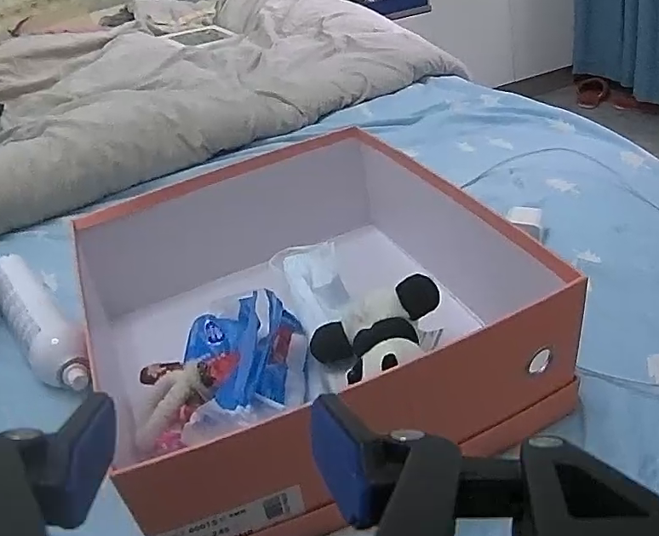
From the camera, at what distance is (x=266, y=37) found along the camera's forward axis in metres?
1.192

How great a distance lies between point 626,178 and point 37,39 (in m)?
1.157

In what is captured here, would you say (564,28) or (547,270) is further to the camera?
(564,28)

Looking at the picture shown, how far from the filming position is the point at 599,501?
80 mm

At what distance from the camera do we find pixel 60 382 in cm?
52.4

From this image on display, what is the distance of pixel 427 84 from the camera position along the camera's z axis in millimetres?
1051

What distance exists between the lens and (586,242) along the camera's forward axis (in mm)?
628

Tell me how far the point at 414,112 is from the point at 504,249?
537 millimetres

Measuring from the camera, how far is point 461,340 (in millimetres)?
355

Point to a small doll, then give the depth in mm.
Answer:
[171,389], 452 mm

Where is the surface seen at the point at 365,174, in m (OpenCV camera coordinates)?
(0.040, -0.100, 0.673)

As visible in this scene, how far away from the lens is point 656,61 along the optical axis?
2033 mm

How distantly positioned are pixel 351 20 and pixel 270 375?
1.014 m

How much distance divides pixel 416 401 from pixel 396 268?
28.0 cm

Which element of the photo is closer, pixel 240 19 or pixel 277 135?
pixel 277 135

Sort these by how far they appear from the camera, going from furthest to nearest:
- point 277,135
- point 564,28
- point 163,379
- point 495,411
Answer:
point 564,28, point 277,135, point 163,379, point 495,411

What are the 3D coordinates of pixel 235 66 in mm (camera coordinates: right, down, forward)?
(-165, -368, 1109)

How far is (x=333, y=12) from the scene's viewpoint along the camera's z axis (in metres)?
1.284
